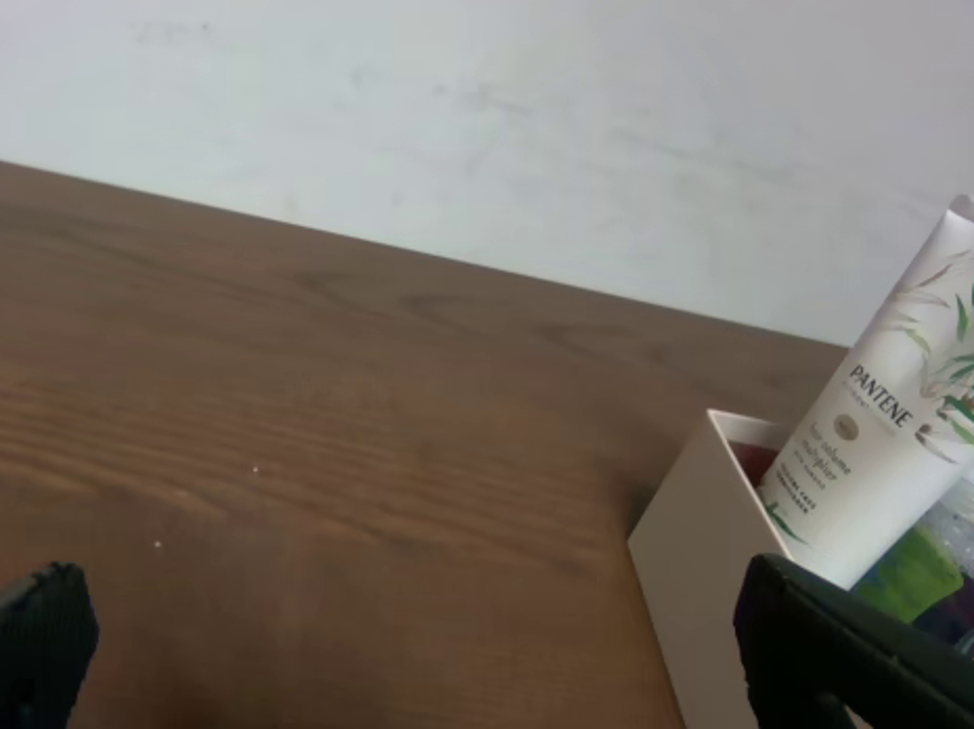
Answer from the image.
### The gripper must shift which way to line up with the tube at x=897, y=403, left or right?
right

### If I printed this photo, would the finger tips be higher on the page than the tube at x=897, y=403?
no

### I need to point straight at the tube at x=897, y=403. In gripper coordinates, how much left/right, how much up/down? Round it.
right by 18 cm / down by 5 cm

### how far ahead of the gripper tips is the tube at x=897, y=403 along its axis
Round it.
14 cm

